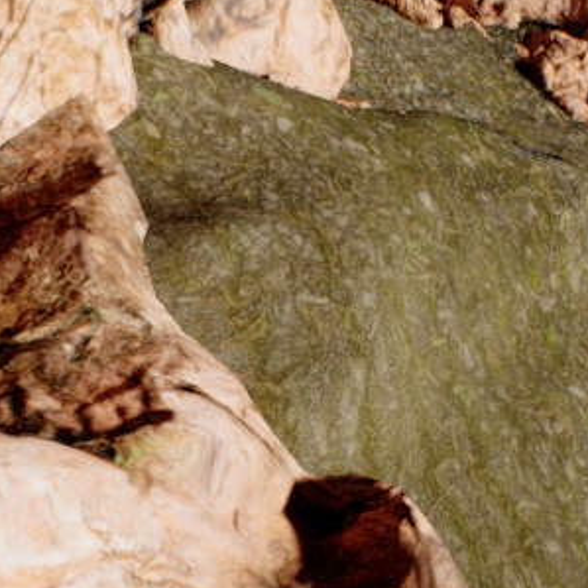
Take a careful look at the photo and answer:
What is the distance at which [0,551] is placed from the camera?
8.18 meters

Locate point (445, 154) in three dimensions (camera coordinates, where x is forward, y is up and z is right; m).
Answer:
(33.37, 7.19, 8.07)

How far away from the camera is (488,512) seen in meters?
20.0

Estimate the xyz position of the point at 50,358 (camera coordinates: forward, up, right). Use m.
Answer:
(13.26, -1.39, -4.94)

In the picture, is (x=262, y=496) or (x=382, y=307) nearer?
(x=262, y=496)

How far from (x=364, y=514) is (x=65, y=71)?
48.6ft

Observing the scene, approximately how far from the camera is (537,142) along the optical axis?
178ft

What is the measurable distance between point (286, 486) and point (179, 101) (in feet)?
50.8

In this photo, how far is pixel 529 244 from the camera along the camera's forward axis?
33.0 meters

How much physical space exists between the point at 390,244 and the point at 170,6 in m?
12.1

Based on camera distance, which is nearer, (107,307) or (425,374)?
(107,307)

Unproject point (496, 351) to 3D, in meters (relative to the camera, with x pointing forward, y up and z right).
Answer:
(26.98, -2.57, 8.99)

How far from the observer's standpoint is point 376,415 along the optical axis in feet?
61.2

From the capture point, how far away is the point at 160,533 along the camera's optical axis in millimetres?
10822

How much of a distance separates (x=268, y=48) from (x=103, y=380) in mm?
22093

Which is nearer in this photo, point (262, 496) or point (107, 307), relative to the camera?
point (262, 496)

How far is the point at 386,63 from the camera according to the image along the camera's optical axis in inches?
2130

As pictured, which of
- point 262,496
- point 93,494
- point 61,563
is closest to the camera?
point 61,563

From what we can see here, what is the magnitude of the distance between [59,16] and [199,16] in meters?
10.7

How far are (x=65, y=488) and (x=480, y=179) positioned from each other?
2927cm

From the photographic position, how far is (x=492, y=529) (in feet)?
64.0

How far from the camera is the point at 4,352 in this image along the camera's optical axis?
13.5 m

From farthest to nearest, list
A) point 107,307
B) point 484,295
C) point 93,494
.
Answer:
point 484,295
point 107,307
point 93,494
